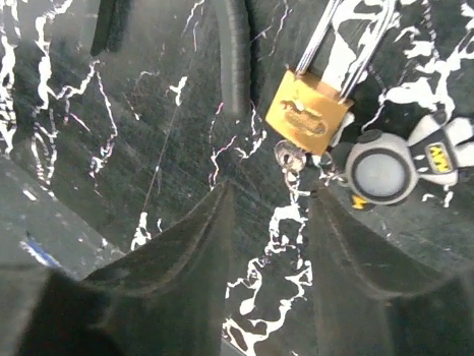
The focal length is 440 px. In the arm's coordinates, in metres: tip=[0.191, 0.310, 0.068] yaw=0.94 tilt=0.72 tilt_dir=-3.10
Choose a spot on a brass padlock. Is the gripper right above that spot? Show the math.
Brass padlock: pixel (308, 109)
Where the gripper would land: (303, 147)
Gap right in the picture ~ 0.001 m
Gap up in the picture ~ 0.017 m
Picture right, in the arm's axes = (cos(yaw), sin(yaw)) = (cos(0.94), sin(0.94)) = (0.590, 0.808)
Picture up, in the arm's axes = (-sin(yaw), cos(yaw)) = (-0.808, 0.590)
Move = gap right * picture right + gap up * picture up = 0.001 * (0.590, 0.808) + 0.017 * (-0.808, 0.590) = (-0.013, 0.011) m
Target = tip + move = (0.191, 0.310) + (-0.013, 0.011) = (0.178, 0.321) m
Length of the move = sqrt((-0.013)**2 + 0.011**2) = 0.017 m
Lined up (within 0.02 m)? 0.017 < 0.02, so yes
